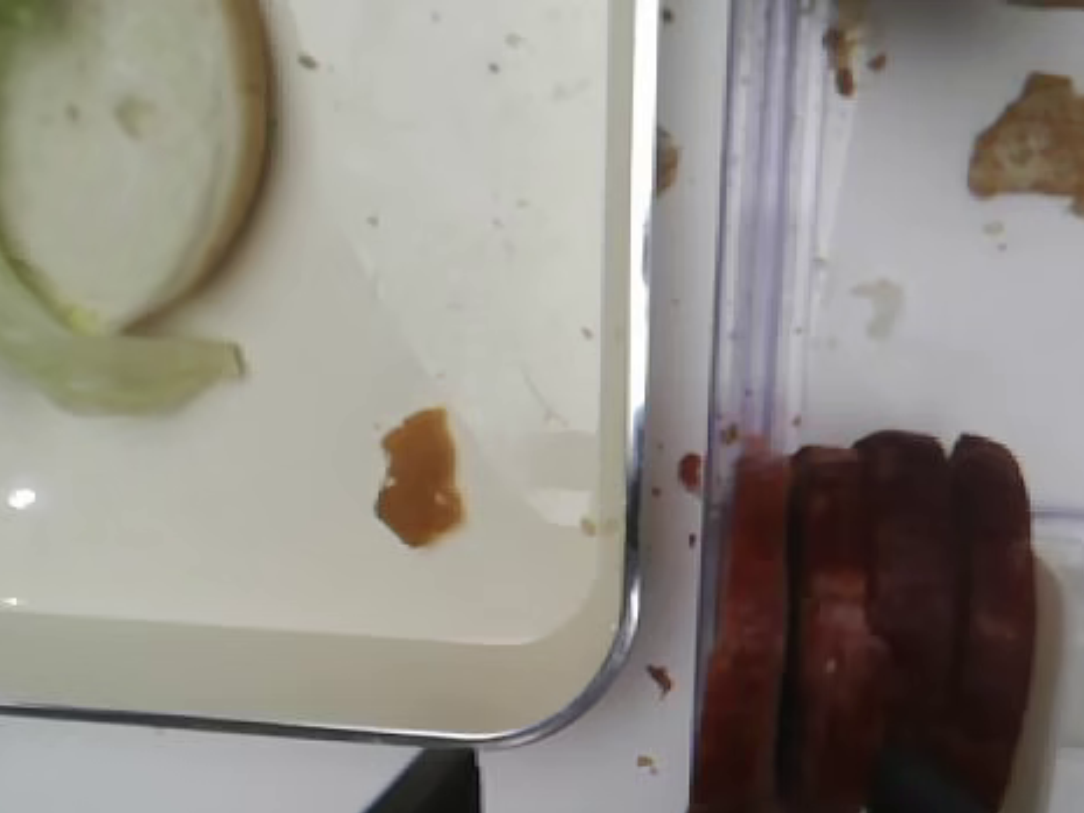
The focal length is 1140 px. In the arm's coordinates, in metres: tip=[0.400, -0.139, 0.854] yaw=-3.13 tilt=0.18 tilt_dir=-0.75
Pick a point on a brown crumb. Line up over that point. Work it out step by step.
Brown crumb: pixel (1047, 146)
Spot straight below the gripper: (696, 677)
Offset right in the picture: about 0.050 m
Offset up in the picture: about 0.068 m
Picture right, in the arm's axes = (cos(yaw), sin(yaw)) = (cos(-3.13), sin(-3.13)) = (-1.000, -0.012)
Picture up, in the arm's axes = (-sin(yaw), cos(yaw)) = (0.012, -1.000)
Move = offset right * picture right + offset up * picture up = 0.050 * (-1.000, -0.012) + 0.068 * (0.012, -1.000) = (-0.049, -0.069) m
New position = tip + move = (0.400, -0.139) + (-0.049, -0.069) = (0.351, -0.208) m
Distance to move = sqrt((-0.049)^2 + (-0.069)^2) = 0.085 m
Lined up before moving (within 0.02 m)? 0.085 >= 0.02, so no
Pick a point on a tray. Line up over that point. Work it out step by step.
Tray: pixel (195, 566)
Spot straight below the gripper: (696, 677)
Offset right in the picture: about -0.104 m
Offset up in the picture: about -0.009 m (measured in the arm's xy plane; from this camera angle, the point appears above the landing spot)
Picture right, in the arm's axes = (cos(yaw), sin(yaw)) = (cos(-3.13), sin(-3.13)) = (-1.000, -0.012)
Picture up, in the arm's axes = (-sin(yaw), cos(yaw)) = (0.012, -1.000)
Move = offset right * picture right + offset up * picture up = -0.104 * (-1.000, -0.012) + (-0.009) * (0.012, -1.000) = (0.104, 0.010) m
New position = tip + move = (0.400, -0.139) + (0.104, 0.010) = (0.504, -0.129) m
Distance to move = sqrt(0.104^2 + 0.010^2) = 0.104 m
Lined up before moving (within 0.02 m)? 0.104 >= 0.02, so no
